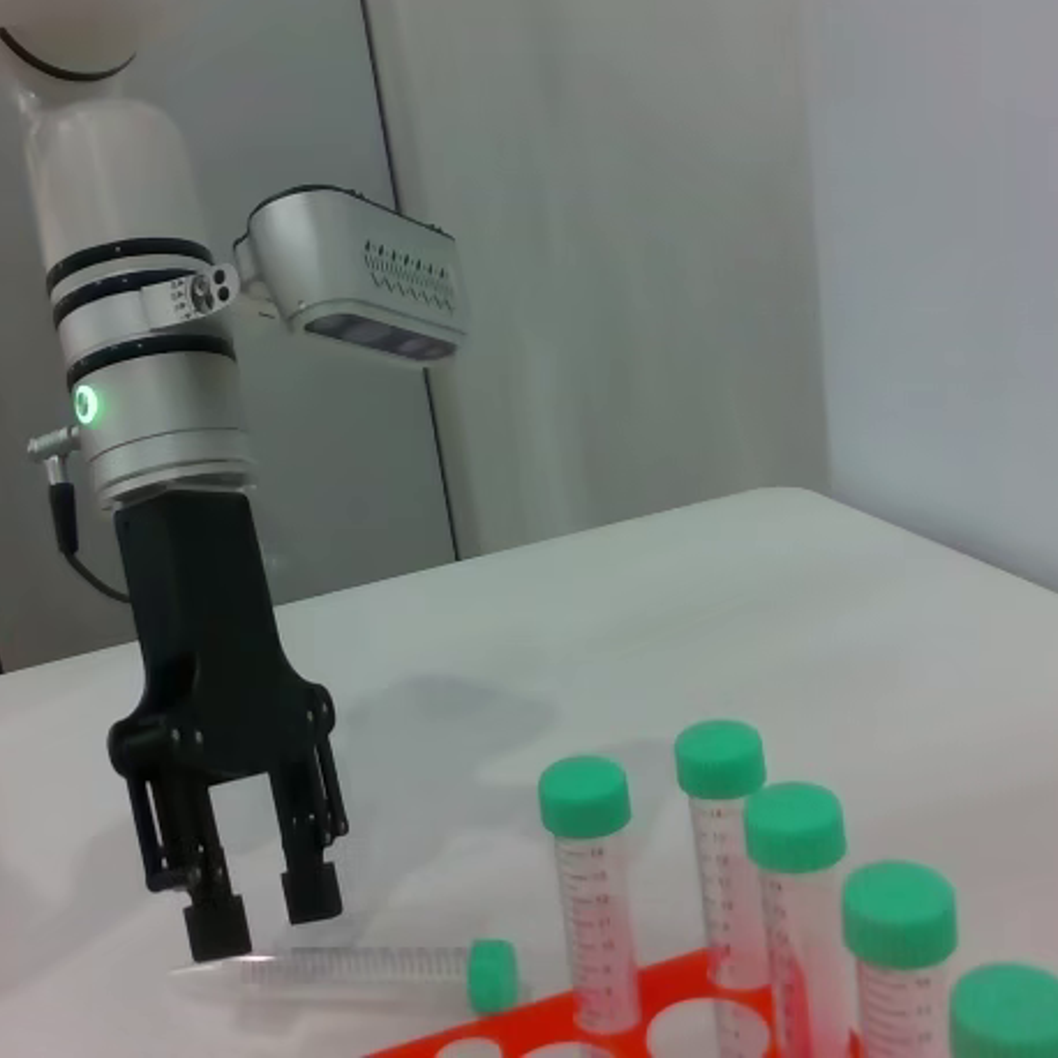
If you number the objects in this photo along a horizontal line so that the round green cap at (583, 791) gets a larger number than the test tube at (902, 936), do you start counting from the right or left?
right
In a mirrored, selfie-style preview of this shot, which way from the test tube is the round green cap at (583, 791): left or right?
right
